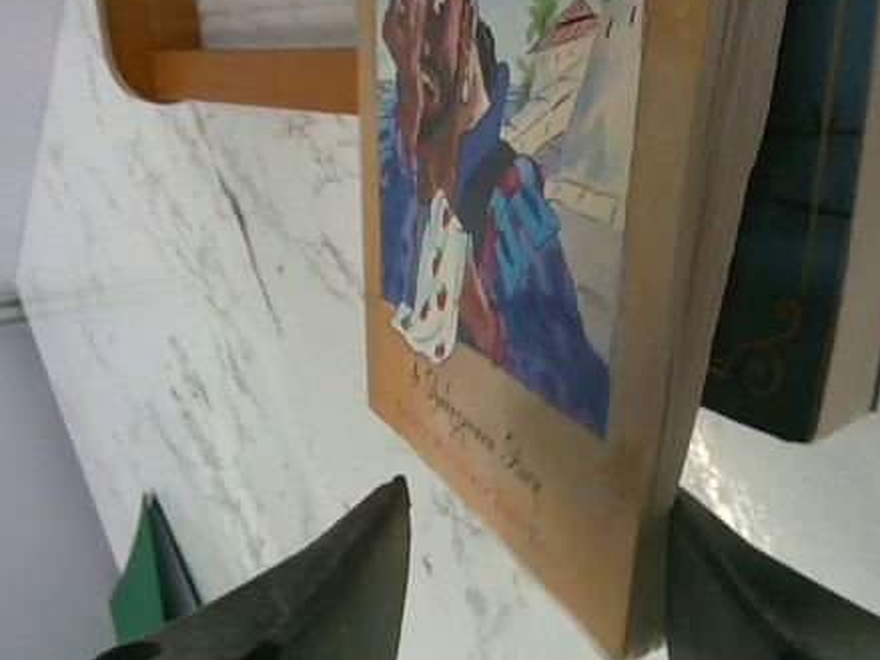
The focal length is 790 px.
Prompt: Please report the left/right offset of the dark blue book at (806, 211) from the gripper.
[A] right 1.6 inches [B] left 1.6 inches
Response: [A]

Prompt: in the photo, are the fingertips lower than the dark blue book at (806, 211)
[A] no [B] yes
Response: [B]

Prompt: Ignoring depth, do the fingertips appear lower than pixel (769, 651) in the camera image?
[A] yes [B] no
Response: [B]

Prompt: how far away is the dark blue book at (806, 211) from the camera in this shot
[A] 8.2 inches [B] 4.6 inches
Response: [B]

